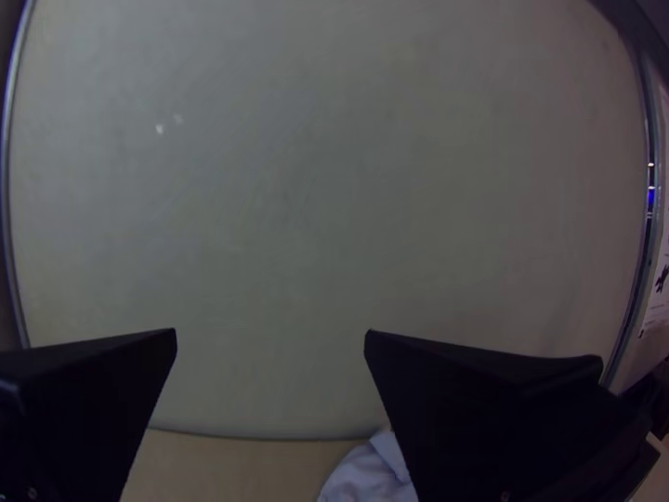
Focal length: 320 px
Input: What depth would a depth sensor at the camera report for the surface at (x=399, y=482)? No need to be exact. Don't use digits.
Output: three hundred ninety-six millimetres
Input: What's the depth to the surface at (x=512, y=147)? No need to be exact. Don't use digits.
Output: four hundred fifty-nine millimetres
Input: What's the range from the camera to the surface at (x=105, y=253)? No need to be exact. Don't use digits.
Output: three hundred fifty-six millimetres
Input: Find the depth of the surface at (x=216, y=359). No need to be exact. Don't use digits.
Output: four hundred twenty-eight millimetres
Input: Give me the range from the camera to the surface at (x=99, y=243). No need to be exact. Don't use digits.
Output: three hundred fifty-one millimetres
Input: Depth reading at the surface at (x=120, y=479)? No need to be exact. Don't use digits.
Output: fifty-one millimetres
Input: From the camera, how far is the surface at (x=347, y=448)? No need to be exact. Don't use digits.
Output: four hundred sixty-one millimetres
